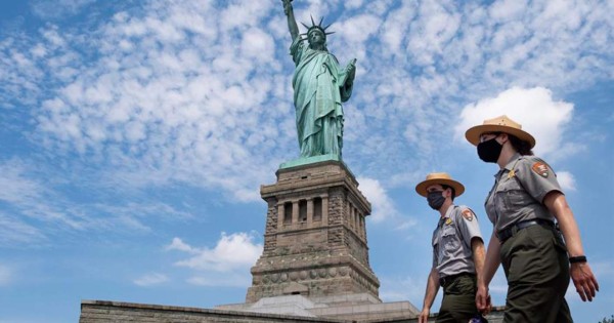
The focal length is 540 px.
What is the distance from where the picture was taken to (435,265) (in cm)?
580

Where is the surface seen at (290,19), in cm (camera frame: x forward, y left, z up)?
(3847, 119, 999)

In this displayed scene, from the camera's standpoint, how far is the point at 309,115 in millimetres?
34281

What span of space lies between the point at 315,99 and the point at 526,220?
30856 mm

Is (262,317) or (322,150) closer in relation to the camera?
(262,317)

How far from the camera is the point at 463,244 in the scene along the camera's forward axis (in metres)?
5.40

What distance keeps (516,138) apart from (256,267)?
27.5m

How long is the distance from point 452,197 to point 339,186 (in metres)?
25.0

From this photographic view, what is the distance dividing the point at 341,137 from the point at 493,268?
31.0m

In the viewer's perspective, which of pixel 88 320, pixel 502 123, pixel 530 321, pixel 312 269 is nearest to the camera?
pixel 530 321

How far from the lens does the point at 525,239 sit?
374 centimetres

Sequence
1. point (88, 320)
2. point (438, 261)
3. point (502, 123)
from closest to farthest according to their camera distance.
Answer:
point (502, 123) < point (438, 261) < point (88, 320)

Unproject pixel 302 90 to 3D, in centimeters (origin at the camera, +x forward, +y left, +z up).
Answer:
(3519, 30, 457)

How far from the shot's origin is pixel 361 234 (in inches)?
1350

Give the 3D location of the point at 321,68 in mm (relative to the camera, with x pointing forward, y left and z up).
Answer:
(35344, -964, 6053)

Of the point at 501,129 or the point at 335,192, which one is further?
the point at 335,192

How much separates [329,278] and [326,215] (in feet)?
12.1

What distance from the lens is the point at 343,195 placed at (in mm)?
31250

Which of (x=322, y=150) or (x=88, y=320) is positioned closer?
(x=88, y=320)

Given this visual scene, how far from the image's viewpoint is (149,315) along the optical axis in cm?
1675

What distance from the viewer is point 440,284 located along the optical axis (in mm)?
5578

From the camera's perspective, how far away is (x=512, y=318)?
11.8 feet

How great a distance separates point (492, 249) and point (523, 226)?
1.33 ft
